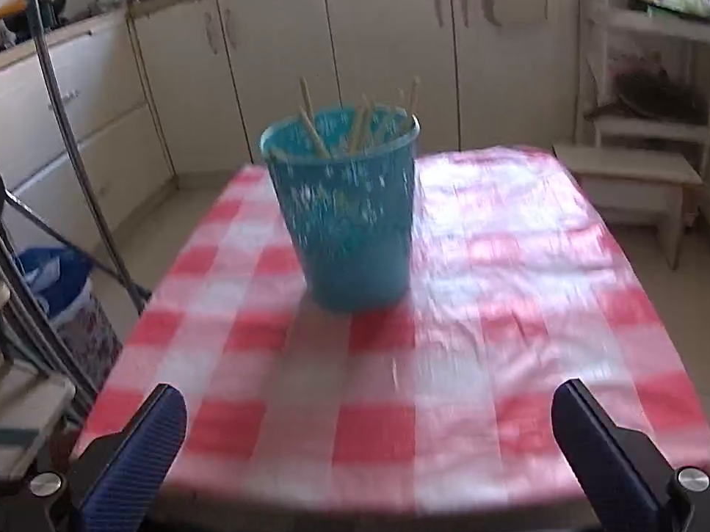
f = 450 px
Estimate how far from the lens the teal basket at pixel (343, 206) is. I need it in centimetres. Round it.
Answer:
36 cm
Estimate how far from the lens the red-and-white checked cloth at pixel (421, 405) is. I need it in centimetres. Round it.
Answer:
32 cm
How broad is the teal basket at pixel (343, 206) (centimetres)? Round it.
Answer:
11 cm
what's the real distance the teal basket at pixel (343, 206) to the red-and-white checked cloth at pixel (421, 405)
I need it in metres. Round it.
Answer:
0.17 m
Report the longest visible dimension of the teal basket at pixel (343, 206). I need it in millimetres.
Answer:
198 mm
